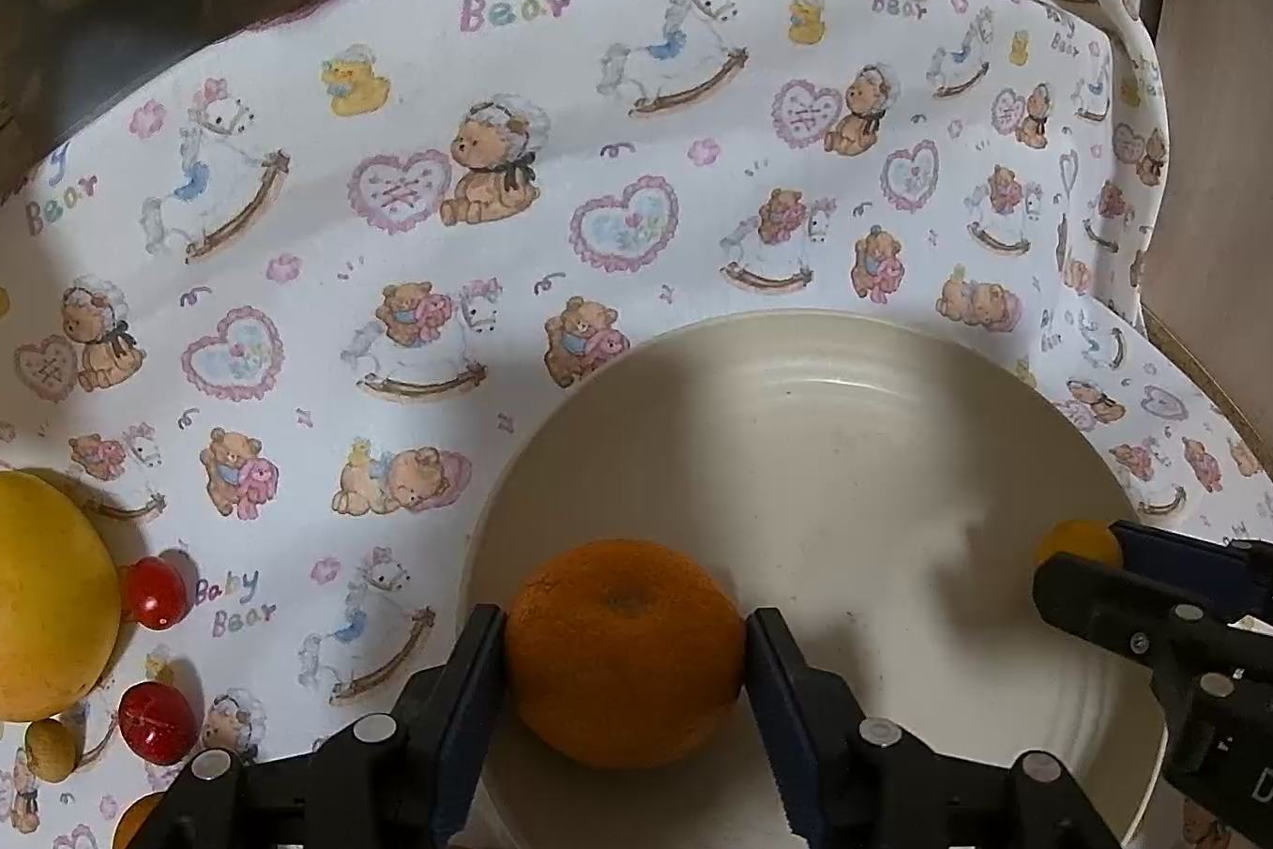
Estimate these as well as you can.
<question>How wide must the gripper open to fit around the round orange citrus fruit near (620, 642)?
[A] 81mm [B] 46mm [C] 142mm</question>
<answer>[B] 46mm</answer>
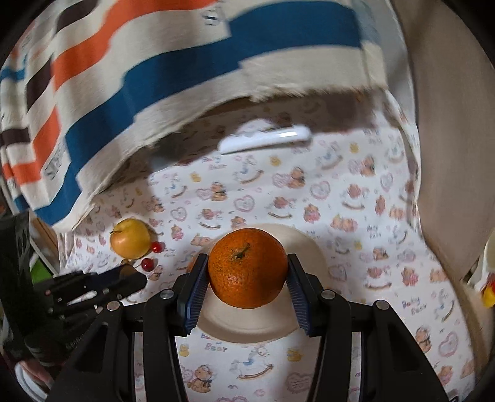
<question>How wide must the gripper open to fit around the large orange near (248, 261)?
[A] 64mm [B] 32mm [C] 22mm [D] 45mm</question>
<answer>[D] 45mm</answer>
